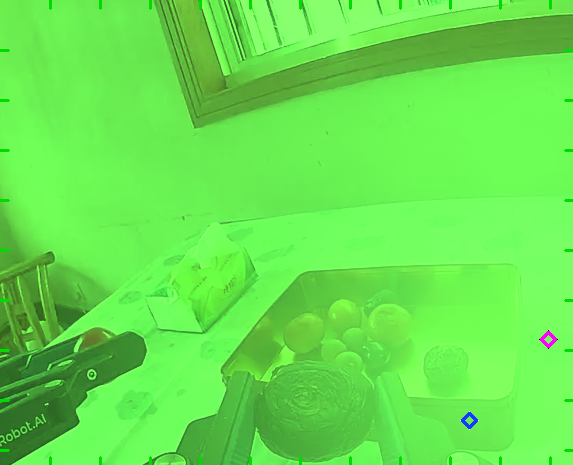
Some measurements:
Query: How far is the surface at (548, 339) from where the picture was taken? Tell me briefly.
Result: Maybe 306 millimetres.
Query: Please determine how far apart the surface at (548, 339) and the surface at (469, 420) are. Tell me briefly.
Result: About 140 millimetres, straight-line.
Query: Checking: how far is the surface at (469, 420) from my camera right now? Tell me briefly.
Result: Approximately 228 millimetres.
